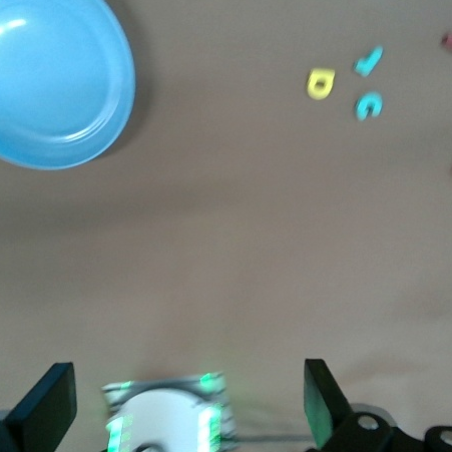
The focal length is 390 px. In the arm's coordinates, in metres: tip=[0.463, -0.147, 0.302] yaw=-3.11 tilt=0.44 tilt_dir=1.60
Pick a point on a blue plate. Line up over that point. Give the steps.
Blue plate: pixel (27, 62)
Where the gripper would land: (205, 138)
Gap right in the picture ≈ -0.173 m
Gap up in the picture ≈ 0.084 m
Picture right, in the arm's axes = (cos(yaw), sin(yaw)) = (cos(-3.11), sin(-3.11)) = (-1.000, -0.032)
Picture up, in the arm's axes = (-sin(yaw), cos(yaw)) = (0.032, -1.000)
Move = gap right · picture right + gap up · picture up = -0.173 · (-1.000, -0.032) + 0.084 · (0.032, -1.000) = (0.176, -0.078) m
Target = tip + move = (0.463, -0.147) + (0.176, -0.078) = (0.639, -0.225) m
Length of the move = √(0.176² + (-0.078)²) = 0.193 m
Lined up already (within 0.02 m)? 0.193 ≥ 0.02, so no
